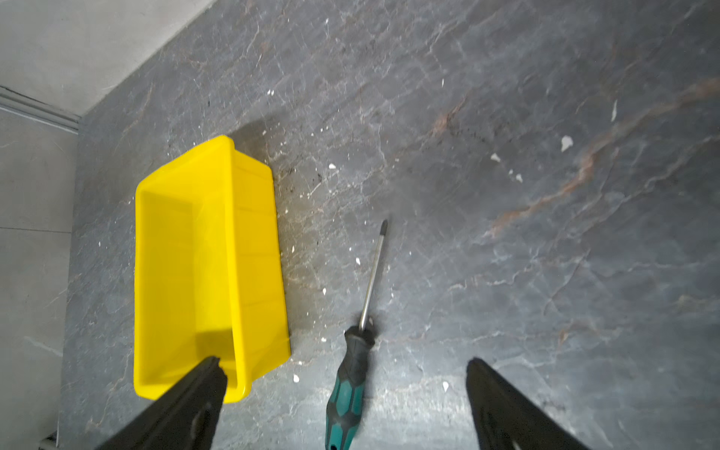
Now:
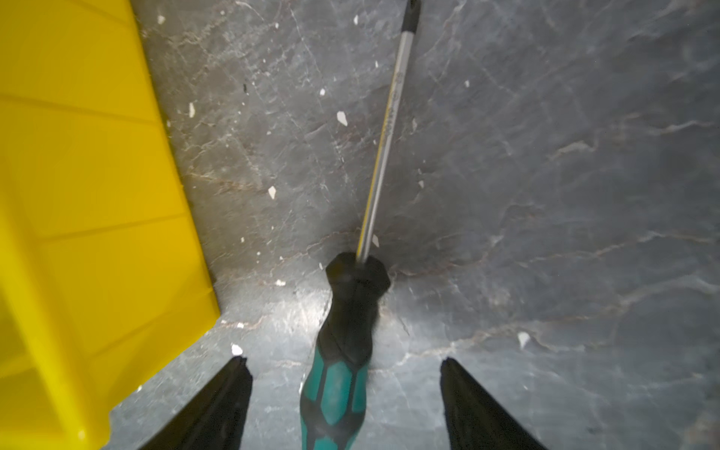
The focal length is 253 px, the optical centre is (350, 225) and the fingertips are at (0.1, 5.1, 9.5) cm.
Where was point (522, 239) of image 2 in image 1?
[439, 328]
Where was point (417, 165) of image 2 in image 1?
[390, 286]
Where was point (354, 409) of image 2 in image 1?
[353, 411]
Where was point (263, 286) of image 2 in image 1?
[314, 340]
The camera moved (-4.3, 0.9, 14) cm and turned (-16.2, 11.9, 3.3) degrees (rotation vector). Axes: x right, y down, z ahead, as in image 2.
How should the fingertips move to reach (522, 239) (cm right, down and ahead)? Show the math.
In image 1: (439, 328)
Lens distortion: small
With the camera's turn undone = (439, 328) rotated by (16.2, -11.9, -3.3) degrees = (382, 245)
Shift in x = 382 - 522 = -140 px
Pixels from centre = 382 - 350 = 32 px
Depth = (focal length × move right - pixels from centre × move ahead) / shift = (253 × (-4.3) - 32 × 14) / (-140) = (-1087.9 - 448) / (-140) = -1535.9 / (-140) = 11.0 cm
Right of the camera = (x - centre x) × depth / focal length = (522 - 350) × 11.0 / 253 = 7.5 cm
Down from the camera = (y - centre y) × depth / focal length = (239 - 225) × 11.0 / 253 = 0.6 cm
Offset = (right, down, depth) - fingertips = (7.5, 0.6, 11.0) - (0.1, 5.1, 9.5) = (7.4, -4.5, 1.5) cm
Is that point where the fingertips would close? no
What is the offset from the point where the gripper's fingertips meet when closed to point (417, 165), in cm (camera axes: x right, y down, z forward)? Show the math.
In image 1: (390, 286)
Lens distortion: small
With the camera's turn undone = (390, 286) rotated by (16.2, -11.9, -3.3) degrees = (338, 212)
Shift in x = 338 - 417 = -79 px
Pixels from centre = 338 - 350 = -12 px
Depth = (focal length × move right - pixels from centre × move ahead) / shift = (253 × (-4.3) - (-12) × 14) / (-79) = (-1087.9 - (-168)) / (-79) = -919.9 / (-79) = 11.6 cm
Right of the camera ≈ 3.1 cm
Down from the camera ≈ -2.6 cm
Offset = (right, down, depth) - fingertips = (3.1, -2.6, 11.6) - (0.1, 5.1, 9.5) = (3.0, -7.7, 2.1) cm
Is that point where the fingertips would close? no
